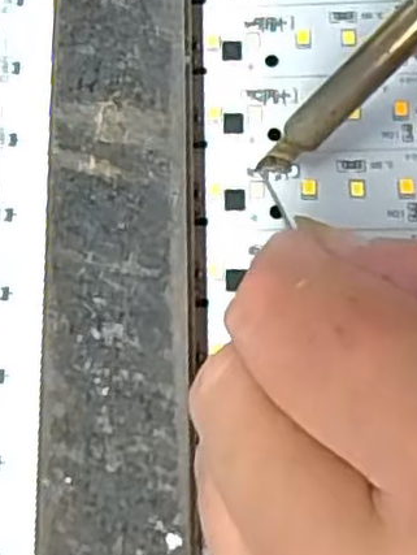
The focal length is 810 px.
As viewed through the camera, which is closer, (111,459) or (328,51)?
(111,459)

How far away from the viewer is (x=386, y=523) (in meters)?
0.103

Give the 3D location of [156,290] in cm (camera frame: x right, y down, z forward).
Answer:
(-1.0, 0.2, 16.0)

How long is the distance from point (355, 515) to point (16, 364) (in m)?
0.091

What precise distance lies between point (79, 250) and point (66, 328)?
0.015 metres

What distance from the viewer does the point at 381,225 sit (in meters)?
0.176

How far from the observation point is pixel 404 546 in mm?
100

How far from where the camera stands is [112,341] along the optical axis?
0.159m

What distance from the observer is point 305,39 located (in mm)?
180

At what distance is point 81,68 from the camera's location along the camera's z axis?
164 millimetres

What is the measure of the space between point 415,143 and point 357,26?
2.9 cm

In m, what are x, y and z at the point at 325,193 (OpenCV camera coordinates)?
(0.025, -0.019, 0.177)

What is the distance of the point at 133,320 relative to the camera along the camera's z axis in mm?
160

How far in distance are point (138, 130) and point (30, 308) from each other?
0.046 metres

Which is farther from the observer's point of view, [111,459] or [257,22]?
[257,22]

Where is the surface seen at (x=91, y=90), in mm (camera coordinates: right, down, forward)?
(-24, -39, 164)

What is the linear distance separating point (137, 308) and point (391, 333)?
64 mm

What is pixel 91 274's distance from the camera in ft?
0.526

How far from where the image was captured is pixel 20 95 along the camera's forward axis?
0.589 ft

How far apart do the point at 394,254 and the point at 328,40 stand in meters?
0.057
